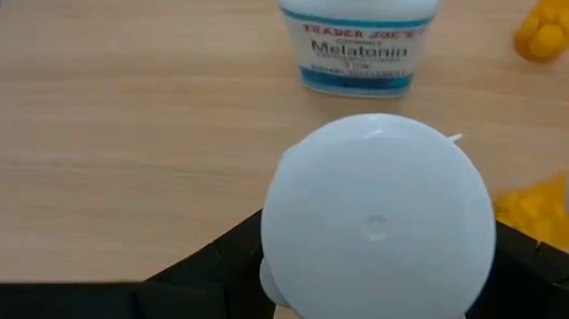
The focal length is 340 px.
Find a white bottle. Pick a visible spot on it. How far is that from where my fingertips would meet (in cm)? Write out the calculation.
Where the fingertips would meet: at (361, 211), depth ≈ 10.9 cm
White bottle: at (358, 3), depth ≈ 9.5 cm
Forward = object depth − fingertip depth = 9.5 − 10.9 = -1.4 cm
Right of the fingertips ≈ -0.2 cm
Down from the fingertips ≈ -6.0 cm
Distance = √(forward² + right² + down²) = √((-1.4)² + (-0.2)² + (-6.0)²) = 6.2 cm
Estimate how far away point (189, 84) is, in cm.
16.3
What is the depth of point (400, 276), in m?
0.058
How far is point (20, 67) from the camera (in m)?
0.173
